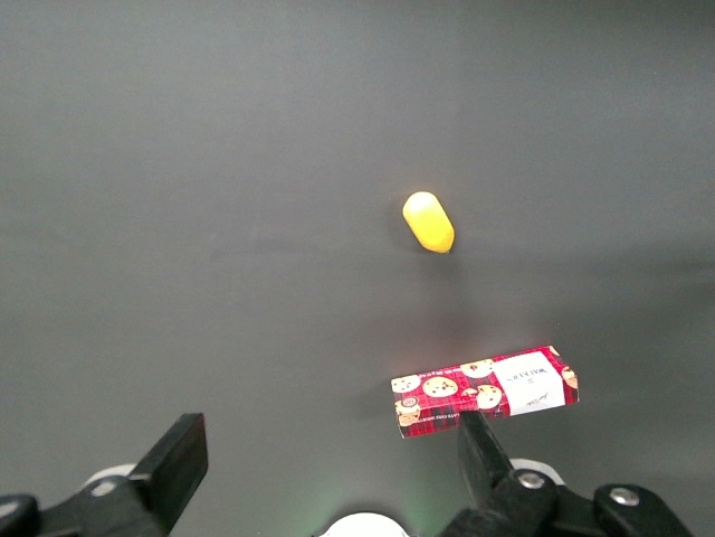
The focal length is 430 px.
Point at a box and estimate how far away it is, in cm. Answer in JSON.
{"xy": [486, 389], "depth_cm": 57.8}
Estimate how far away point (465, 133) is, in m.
0.557
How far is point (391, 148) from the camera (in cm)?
56.1
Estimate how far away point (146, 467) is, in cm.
10.8
